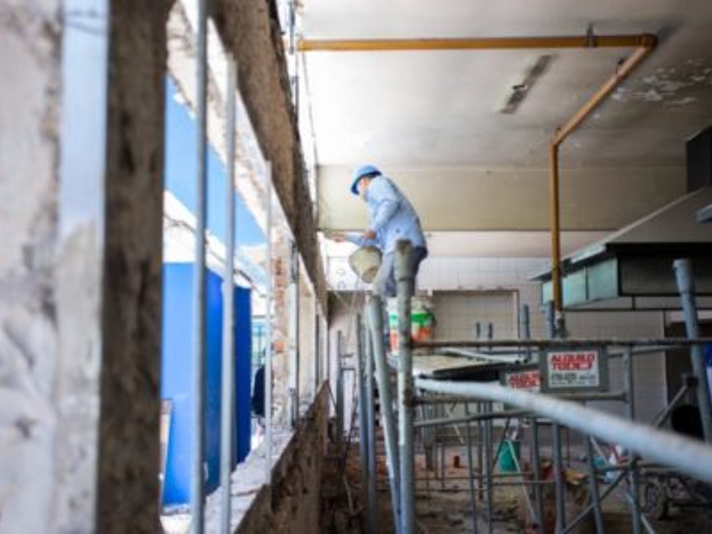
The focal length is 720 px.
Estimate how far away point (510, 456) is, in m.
7.36
